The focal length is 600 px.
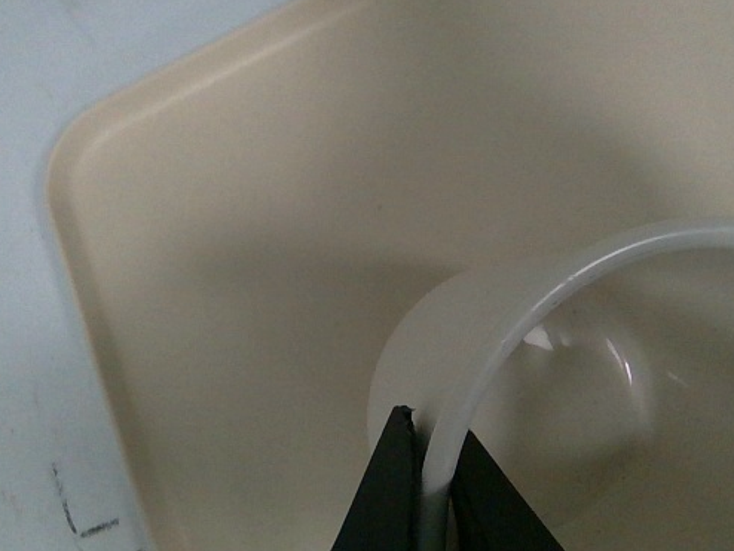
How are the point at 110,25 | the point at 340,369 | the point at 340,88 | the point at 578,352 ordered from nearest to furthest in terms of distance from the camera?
the point at 578,352
the point at 340,369
the point at 340,88
the point at 110,25

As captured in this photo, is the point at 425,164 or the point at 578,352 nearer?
the point at 578,352

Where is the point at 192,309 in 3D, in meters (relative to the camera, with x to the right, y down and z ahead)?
(-0.065, 0.013, 0.218)

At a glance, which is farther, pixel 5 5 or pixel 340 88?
pixel 5 5

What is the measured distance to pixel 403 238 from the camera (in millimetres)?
213

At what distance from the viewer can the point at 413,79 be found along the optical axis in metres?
0.22

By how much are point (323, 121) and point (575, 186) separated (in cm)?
9.5

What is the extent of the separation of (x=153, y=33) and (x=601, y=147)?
18.3cm

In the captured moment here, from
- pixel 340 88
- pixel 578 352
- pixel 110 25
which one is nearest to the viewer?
pixel 578 352

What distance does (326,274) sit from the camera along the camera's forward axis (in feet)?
0.70

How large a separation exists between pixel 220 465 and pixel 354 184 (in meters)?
0.11

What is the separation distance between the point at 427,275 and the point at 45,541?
6.66 inches

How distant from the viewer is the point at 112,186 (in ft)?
0.76

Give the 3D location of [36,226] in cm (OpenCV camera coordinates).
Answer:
(-13.3, -2.0, 23.5)

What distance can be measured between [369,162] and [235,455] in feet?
0.38

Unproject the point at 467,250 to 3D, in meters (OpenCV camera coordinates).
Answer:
(0.035, -0.009, 0.209)

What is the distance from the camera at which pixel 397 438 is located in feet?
0.29

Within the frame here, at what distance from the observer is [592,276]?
3.16 inches

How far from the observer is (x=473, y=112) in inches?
8.61

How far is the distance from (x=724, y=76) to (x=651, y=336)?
108 mm

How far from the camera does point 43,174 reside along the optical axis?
0.24 metres

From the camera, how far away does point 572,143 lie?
212 mm
